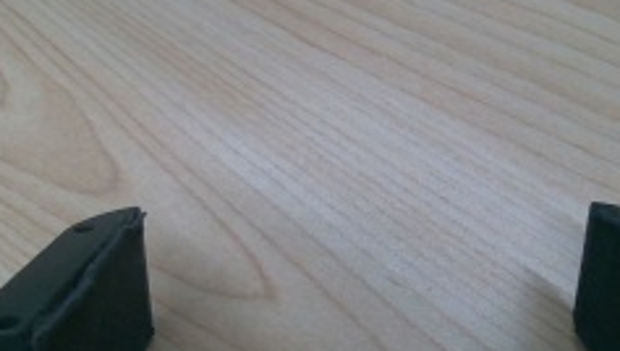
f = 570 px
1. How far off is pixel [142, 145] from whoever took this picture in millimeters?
123
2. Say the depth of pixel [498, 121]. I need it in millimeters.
125
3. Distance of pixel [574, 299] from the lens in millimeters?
104
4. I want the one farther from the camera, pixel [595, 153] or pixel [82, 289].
pixel [595, 153]
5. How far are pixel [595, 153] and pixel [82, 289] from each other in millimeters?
104
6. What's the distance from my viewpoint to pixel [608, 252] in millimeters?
80
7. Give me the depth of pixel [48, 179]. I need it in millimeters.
119
